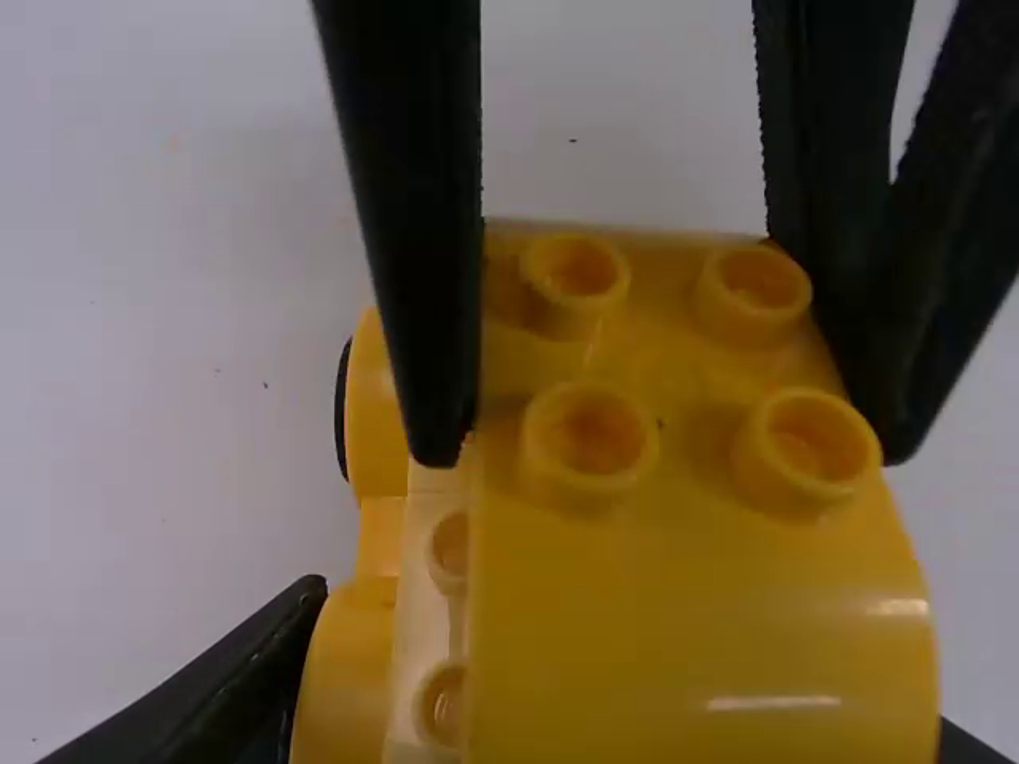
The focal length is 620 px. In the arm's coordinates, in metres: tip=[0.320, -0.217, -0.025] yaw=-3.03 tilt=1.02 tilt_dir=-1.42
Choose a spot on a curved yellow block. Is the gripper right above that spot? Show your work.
Curved yellow block: pixel (683, 588)
Spot straight below the gripper: (526, 613)
Gap right in the image ≈ 0.014 m
Gap up in the image ≈ -0.010 m (measured in the arm's xy plane; from this camera angle, the point appears above the landing spot)
Image right, in the arm's axes = (cos(yaw), sin(yaw)) = (cos(-3.03), sin(-3.03)) = (-0.994, -0.111)
Image up, in the arm's axes = (-sin(yaw), cos(yaw)) = (0.111, -0.994)
Move = gap right × image right + gap up × image up = 0.014 × (-0.994, -0.111) + (-0.010) × (0.111, -0.994) = (-0.015, 0.008) m
New position = tip + move = (0.320, -0.217) + (-0.015, 0.008) = (0.305, -0.209) m
Length of the move = √((-0.015)² + 0.008²) = 0.017 m
Lined up (within 0.02 m)? 0.017 < 0.02, so yes
